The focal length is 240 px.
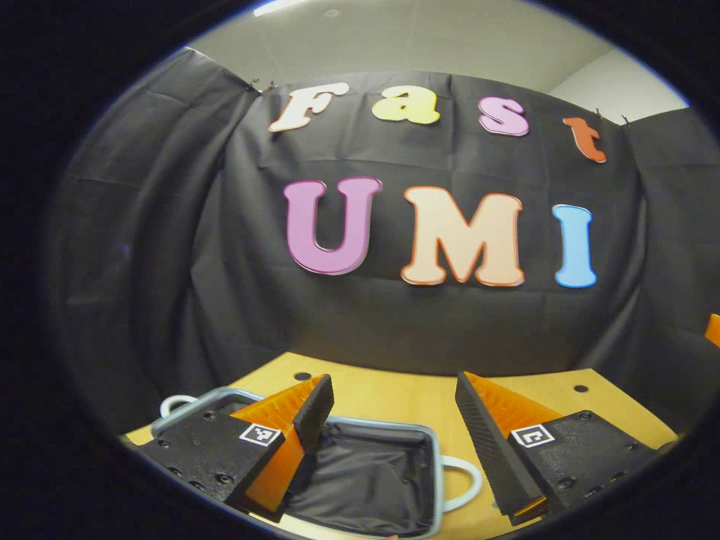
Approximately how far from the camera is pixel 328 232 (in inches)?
26.33

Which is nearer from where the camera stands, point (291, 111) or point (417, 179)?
point (417, 179)

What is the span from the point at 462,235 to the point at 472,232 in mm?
30

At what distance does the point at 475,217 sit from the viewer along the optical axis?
1.837ft

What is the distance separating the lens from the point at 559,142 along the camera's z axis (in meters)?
0.46

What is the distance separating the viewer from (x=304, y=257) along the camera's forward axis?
700mm

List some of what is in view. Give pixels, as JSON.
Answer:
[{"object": "open suitcase", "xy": [368, 472]}]

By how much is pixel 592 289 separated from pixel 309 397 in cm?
79.7

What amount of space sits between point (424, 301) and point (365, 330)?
0.657ft

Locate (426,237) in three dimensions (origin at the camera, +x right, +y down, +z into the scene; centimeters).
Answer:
(17.0, -9.7, 60.0)

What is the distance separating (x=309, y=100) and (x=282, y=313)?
0.88 m

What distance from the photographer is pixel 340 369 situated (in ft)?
2.19

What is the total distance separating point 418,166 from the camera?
0.60 meters

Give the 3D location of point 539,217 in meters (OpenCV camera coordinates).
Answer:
(0.483, -0.172, 0.508)

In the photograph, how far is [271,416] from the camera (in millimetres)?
83

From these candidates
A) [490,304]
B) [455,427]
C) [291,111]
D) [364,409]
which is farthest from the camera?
[291,111]

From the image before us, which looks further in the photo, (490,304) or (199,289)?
(199,289)

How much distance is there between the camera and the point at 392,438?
12.27 inches
